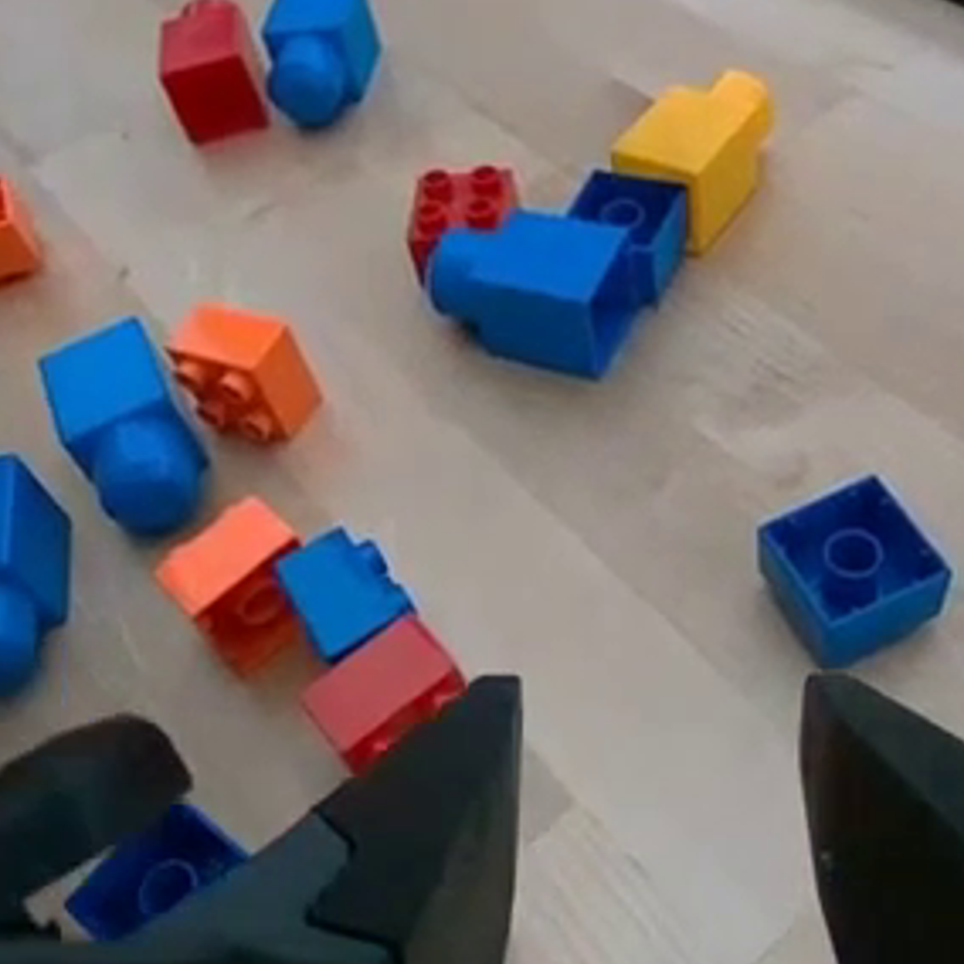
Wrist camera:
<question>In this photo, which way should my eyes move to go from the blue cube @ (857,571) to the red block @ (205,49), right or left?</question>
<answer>left</answer>
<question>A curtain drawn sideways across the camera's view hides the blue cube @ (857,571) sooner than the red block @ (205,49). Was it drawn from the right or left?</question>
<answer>right</answer>
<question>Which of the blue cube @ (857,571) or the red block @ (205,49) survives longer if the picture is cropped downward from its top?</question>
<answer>the blue cube</answer>
